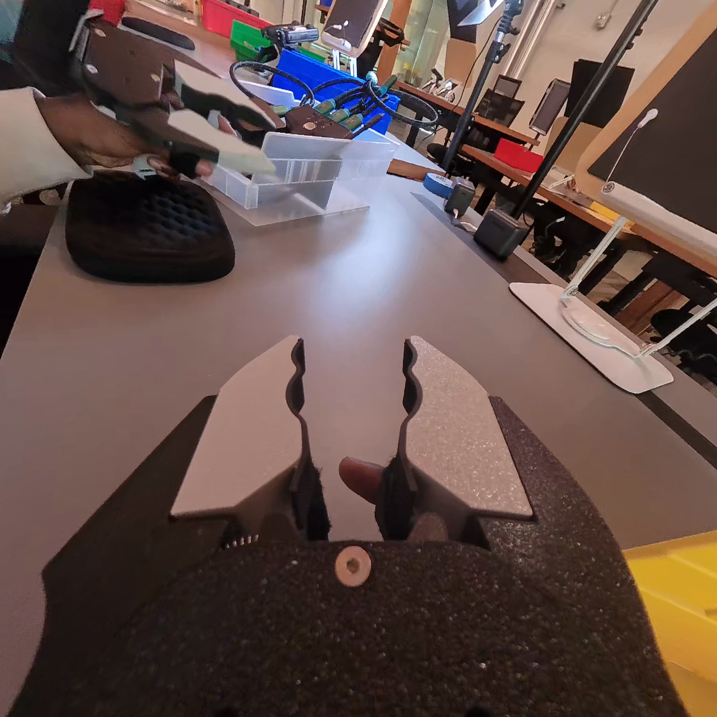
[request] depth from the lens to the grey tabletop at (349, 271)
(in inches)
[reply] 14.3
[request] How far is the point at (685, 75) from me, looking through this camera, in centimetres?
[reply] 34.5
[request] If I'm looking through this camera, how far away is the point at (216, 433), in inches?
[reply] 3.1
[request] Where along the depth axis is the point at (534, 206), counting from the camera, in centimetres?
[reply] 175.8
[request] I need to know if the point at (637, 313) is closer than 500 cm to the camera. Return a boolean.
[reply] true
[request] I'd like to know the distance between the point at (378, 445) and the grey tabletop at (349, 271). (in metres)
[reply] 0.227
